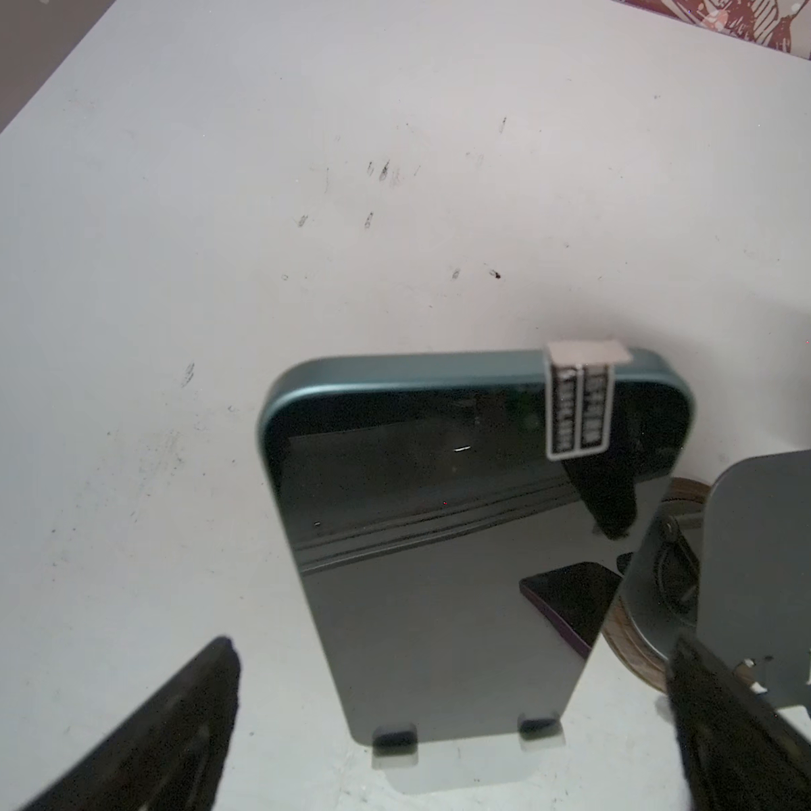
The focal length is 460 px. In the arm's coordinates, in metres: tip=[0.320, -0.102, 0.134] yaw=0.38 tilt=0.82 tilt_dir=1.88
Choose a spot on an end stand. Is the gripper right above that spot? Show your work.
End stand: pixel (463, 772)
Going straight down, the gripper lands at: (439, 645)
Error right in the picture: about 0.016 m
Error up in the picture: about -0.057 m
Picture right, in the arm's axes = (cos(yaw), sin(yaw)) = (cos(0.38), sin(0.38)) = (0.929, 0.371)
Picture up, in the arm's axes = (-sin(yaw), cos(yaw)) = (-0.371, 0.929)
Move = error right * picture right + error up * picture up = 0.016 * (0.929, 0.371) + (-0.057) * (-0.371, 0.929) = (0.036, -0.047) m
New position = tip + move = (0.320, -0.102) + (0.036, -0.047) = (0.356, -0.149) m
Length of the move = sqrt(0.036^2 + (-0.047)^2) = 0.059 m
Lined up (within 0.02 m)? 0.059 >= 0.02, so no
